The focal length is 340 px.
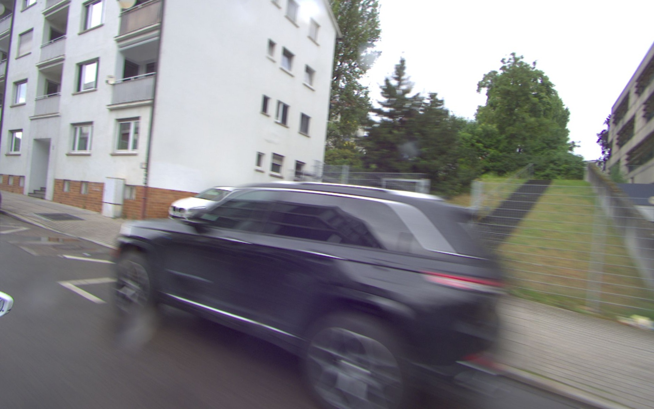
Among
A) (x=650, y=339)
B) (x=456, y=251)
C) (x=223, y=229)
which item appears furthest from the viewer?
(x=650, y=339)

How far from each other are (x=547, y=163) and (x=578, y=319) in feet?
100

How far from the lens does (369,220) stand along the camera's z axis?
277cm

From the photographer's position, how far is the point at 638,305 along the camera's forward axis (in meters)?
7.47

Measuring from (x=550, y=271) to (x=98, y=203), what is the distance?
16603 mm

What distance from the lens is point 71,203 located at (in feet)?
50.6

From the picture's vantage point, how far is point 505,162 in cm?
3297

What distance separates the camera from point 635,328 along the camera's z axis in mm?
6517

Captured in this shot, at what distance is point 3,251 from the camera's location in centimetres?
636

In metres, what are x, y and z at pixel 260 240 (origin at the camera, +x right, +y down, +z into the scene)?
(-0.63, 0.24, 3.09)

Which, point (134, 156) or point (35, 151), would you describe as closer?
point (134, 156)

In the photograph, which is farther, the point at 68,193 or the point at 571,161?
the point at 571,161

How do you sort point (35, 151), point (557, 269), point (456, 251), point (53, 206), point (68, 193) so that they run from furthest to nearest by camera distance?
point (35, 151) → point (68, 193) → point (53, 206) → point (557, 269) → point (456, 251)

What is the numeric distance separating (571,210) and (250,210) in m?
15.2

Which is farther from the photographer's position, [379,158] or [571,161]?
[571,161]

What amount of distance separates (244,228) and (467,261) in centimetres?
227

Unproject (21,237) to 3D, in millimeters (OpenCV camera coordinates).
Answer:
(-7312, 553, 8011)

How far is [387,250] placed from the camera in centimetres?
251

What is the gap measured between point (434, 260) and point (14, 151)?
1022 inches

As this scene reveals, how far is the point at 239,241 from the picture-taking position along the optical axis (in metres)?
3.15

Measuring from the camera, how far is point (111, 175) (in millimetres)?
13738

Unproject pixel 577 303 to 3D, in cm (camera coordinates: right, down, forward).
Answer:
(566, 196, 763)

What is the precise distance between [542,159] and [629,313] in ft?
99.1
